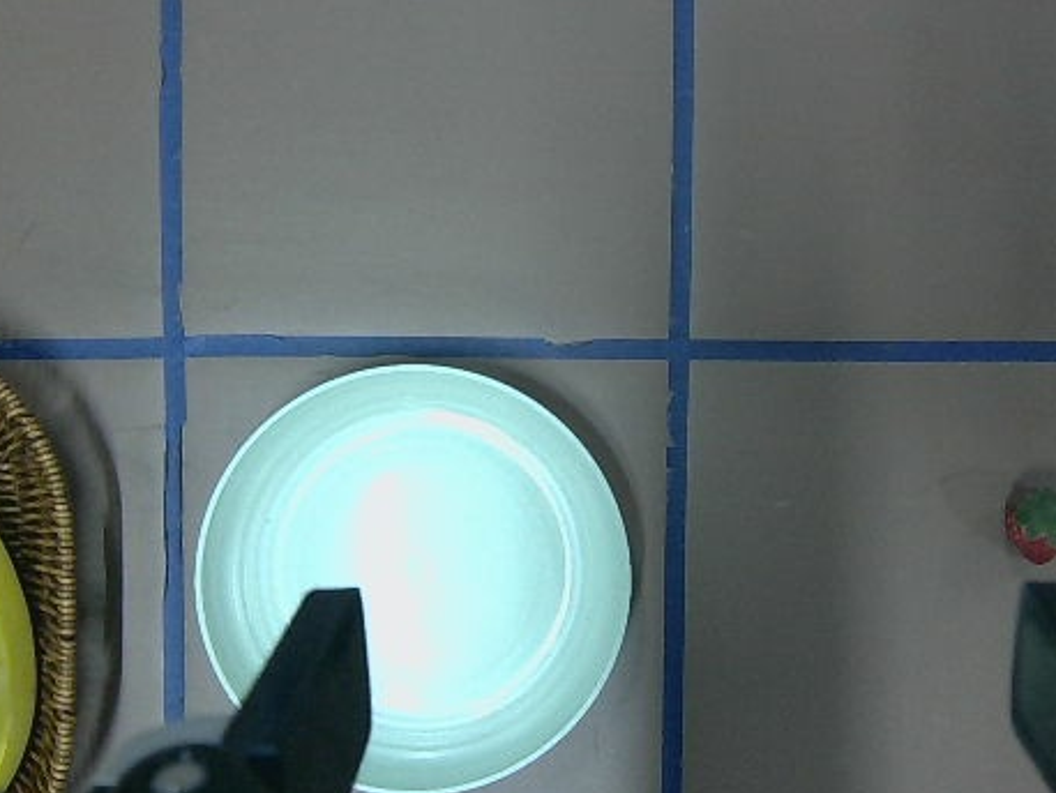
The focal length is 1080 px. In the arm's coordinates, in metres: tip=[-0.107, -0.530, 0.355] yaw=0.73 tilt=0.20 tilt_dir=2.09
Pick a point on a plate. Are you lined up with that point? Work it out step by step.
Plate: at (420, 487)
Going straight down, the gripper lands at: (624, 427)
Offset right in the image ≈ -0.096 m
Offset up in the image ≈ -0.026 m
Image right, in the arm's axes = (cos(yaw), sin(yaw)) = (cos(0.73), sin(0.73)) = (0.745, 0.667)
Image up, in the arm's axes = (-sin(yaw), cos(yaw)) = (-0.667, 0.745)
Move = offset right * image right + offset up * image up = -0.096 * (0.745, 0.667) + (-0.026) * (-0.667, 0.745) = (-0.054, -0.083) m
Goal = tip + move = (-0.107, -0.530) + (-0.054, -0.083) = (-0.161, -0.613) m
Distance to move = sqrt((-0.054)^2 + (-0.083)^2) = 0.099 m
Lined up (within 0.02 m)? 0.099 >= 0.02, so no
